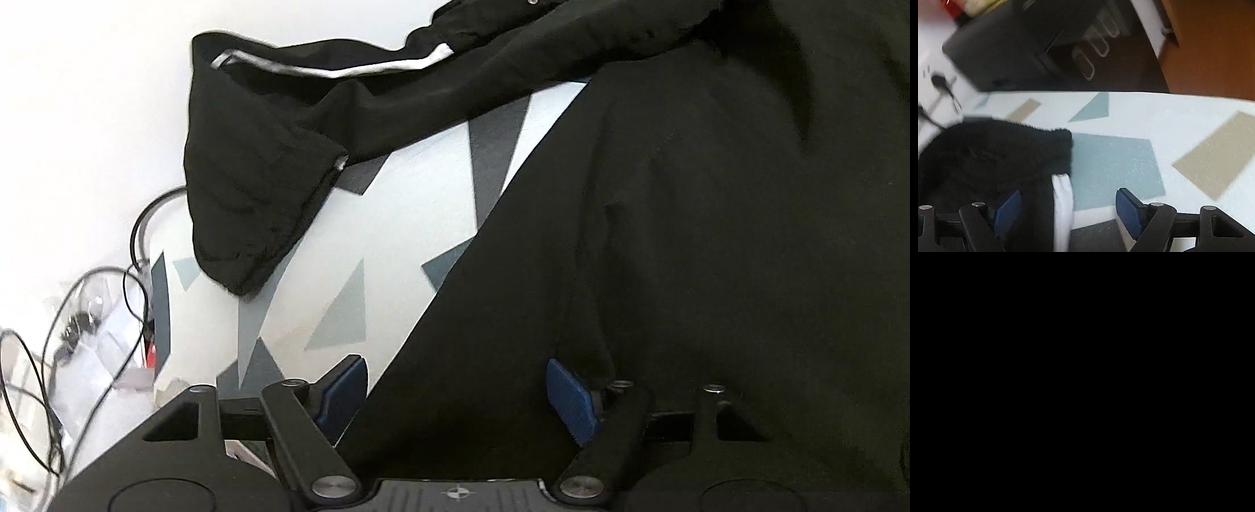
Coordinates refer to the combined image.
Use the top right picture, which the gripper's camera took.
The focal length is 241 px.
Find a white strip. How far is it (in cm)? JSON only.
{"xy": [1063, 210], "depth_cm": 18.0}
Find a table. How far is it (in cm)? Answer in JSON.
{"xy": [1223, 143], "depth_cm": 15.2}
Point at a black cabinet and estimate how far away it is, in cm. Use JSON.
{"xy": [1053, 34], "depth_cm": 33.6}
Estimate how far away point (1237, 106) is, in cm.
16.1
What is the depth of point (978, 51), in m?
0.390
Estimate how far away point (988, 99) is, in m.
0.464
